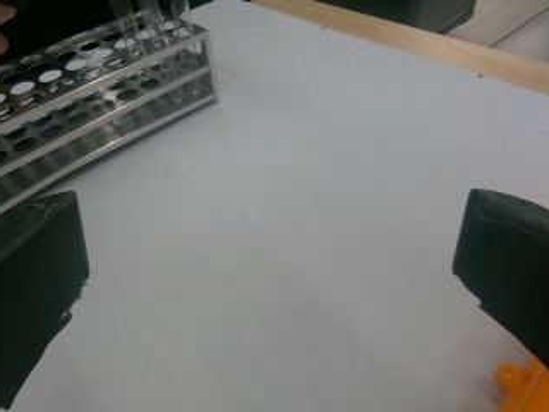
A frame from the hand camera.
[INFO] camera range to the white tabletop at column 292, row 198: 284 millimetres
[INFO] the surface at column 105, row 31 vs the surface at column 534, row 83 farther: the surface at column 534, row 83
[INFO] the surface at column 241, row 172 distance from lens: 306 millimetres
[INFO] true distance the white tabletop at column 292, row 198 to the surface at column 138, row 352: 149 millimetres
